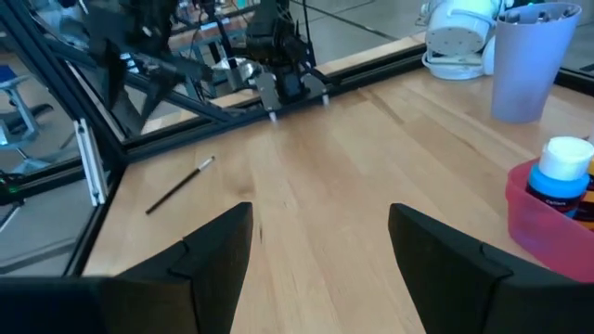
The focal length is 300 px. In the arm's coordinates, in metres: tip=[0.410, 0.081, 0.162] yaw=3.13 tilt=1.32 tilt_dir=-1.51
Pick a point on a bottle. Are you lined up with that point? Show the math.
Bottle: at (558, 177)
Spot straight below the gripper: below the image
Gap right in the image ≈ 0.160 m
Gap up in the image ≈ 0.094 m
Image right, in the arm's axes = (cos(yaw), sin(yaw)) = (cos(3.13), sin(3.13)) = (-1.000, 0.012)
Image up, in the arm's axes = (-sin(yaw), cos(yaw)) = (-0.012, -1.000)
Move = gap right × image right + gap up × image up = 0.160 × (-1.000, 0.012) + 0.094 × (-0.012, -1.000) = (-0.161, -0.092) m
Goal = tip + move = (0.410, 0.081) + (-0.161, -0.092) = (0.249, -0.011) m
Length of the move = √((-0.161)² + (-0.092)²) = 0.185 m
Lined up (within 0.02 m)? 0.185 ≥ 0.02, so no
